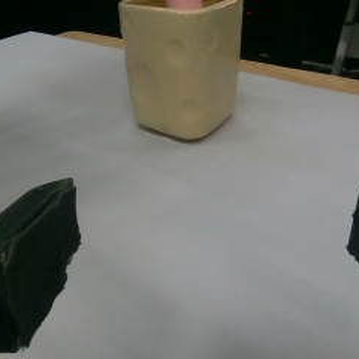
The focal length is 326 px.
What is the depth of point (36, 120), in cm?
34.1
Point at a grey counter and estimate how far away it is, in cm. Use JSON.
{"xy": [201, 210], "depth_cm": 22.9}
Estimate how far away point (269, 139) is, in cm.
29.6
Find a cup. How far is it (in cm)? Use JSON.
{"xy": [181, 68], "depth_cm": 24.8}
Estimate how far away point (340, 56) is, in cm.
148.7
